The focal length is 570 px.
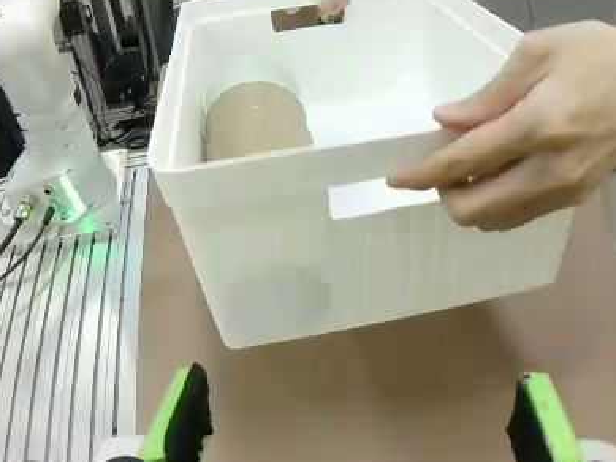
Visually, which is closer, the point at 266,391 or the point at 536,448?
the point at 536,448

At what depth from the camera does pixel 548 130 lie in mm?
230

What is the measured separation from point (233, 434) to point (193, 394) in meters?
0.379

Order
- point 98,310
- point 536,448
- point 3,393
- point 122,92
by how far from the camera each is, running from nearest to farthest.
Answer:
point 536,448 → point 3,393 → point 98,310 → point 122,92

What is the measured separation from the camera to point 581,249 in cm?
59.7

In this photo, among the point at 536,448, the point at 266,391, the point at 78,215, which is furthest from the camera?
the point at 78,215

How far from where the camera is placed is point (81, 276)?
837mm

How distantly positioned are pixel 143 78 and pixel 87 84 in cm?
29.9

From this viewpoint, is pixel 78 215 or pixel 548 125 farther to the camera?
pixel 78 215

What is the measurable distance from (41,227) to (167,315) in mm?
405

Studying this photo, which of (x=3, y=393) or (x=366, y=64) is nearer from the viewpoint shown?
(x=366, y=64)

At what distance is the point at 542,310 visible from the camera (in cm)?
54.2

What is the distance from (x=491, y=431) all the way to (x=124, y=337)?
502 millimetres

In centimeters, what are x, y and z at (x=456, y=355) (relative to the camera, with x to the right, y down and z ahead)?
(14.0, 11.9, 51.6)

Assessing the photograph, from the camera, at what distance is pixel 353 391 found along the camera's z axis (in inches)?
19.70

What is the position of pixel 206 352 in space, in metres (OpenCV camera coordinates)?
(-0.100, 0.120, 0.547)

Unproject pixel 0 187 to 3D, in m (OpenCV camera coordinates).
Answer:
(-0.616, -0.080, 1.021)

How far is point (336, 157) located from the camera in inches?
11.42

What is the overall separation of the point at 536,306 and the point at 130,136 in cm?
234.7

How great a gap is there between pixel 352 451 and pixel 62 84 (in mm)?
676

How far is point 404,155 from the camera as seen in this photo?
0.292 metres

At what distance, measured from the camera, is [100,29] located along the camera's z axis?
2.396 m

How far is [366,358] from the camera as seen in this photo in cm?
52.6
